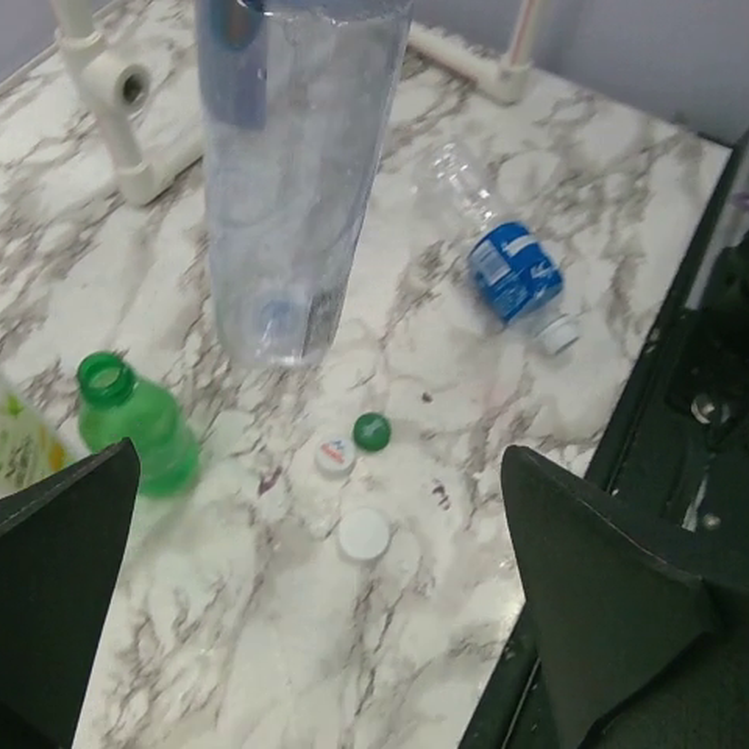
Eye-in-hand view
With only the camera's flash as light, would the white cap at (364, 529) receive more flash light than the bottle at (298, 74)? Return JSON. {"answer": "no"}
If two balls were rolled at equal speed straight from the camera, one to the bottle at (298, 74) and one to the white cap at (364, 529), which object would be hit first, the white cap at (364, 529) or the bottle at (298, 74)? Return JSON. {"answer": "the bottle"}
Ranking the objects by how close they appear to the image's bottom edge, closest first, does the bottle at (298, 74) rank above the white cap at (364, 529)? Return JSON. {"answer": "no"}
